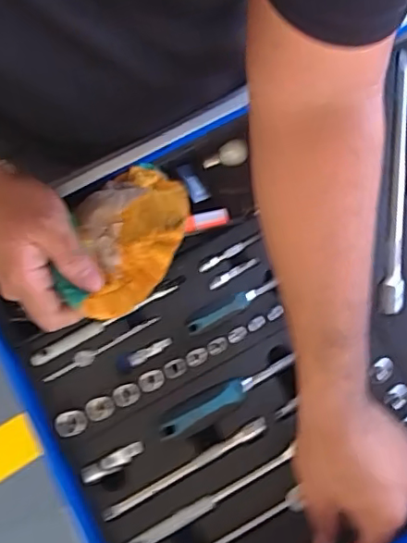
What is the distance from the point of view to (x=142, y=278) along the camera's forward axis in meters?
0.455

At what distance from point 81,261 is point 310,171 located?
0.180 meters

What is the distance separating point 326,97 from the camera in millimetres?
343

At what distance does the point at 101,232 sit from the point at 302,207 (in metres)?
0.162

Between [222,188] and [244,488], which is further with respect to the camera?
[222,188]

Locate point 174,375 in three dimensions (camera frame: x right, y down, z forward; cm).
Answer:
(-2.4, 8.7, 49.0)

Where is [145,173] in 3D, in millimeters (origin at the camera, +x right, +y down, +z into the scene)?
(-51, -87, 493)

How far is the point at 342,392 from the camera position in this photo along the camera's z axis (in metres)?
0.409

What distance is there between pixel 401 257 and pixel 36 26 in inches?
14.20

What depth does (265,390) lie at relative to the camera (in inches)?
19.41

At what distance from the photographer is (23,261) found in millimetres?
411

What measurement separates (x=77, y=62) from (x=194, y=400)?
0.958ft

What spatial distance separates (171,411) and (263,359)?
0.294 ft

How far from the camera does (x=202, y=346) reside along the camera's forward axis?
1.606 feet

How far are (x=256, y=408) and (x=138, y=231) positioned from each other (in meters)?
0.185

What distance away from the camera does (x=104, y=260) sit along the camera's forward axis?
1.456 feet

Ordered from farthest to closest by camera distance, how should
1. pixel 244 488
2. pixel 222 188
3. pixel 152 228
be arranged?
pixel 222 188
pixel 244 488
pixel 152 228

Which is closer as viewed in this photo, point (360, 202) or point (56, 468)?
point (360, 202)

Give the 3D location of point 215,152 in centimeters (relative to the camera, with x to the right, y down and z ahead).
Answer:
(1.3, -11.7, 54.1)

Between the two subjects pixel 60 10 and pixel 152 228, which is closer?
pixel 60 10

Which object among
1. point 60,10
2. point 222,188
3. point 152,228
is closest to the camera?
point 60,10

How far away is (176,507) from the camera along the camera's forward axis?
485 millimetres

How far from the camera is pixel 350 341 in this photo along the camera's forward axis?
0.406 m
